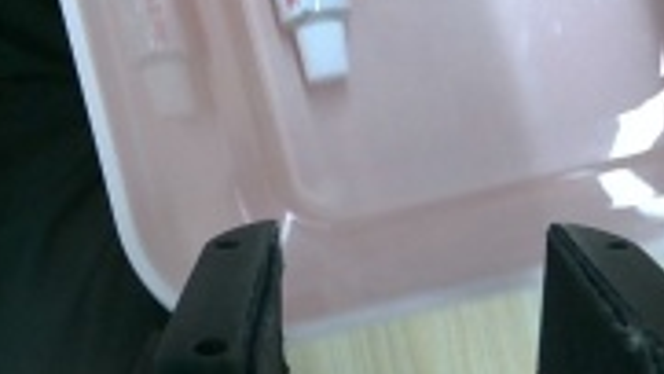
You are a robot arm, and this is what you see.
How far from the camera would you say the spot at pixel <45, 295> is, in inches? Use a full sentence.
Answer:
The spot at pixel <45, 295> has a depth from the camera of 13.0 in.
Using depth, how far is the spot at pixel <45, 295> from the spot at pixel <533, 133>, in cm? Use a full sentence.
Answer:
The spot at pixel <45, 295> and the spot at pixel <533, 133> sit about 20.9 cm from each other.
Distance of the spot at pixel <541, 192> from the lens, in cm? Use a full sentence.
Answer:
From where the picture was taken, the spot at pixel <541, 192> is about 25.2 cm away.
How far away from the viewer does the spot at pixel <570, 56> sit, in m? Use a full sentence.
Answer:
Relative to the camera, the spot at pixel <570, 56> sits at a depth of 0.248 m.
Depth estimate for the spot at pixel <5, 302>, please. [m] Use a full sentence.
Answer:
The camera sees the spot at pixel <5, 302> at a depth of 0.330 m.
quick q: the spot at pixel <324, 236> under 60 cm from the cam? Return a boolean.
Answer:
True
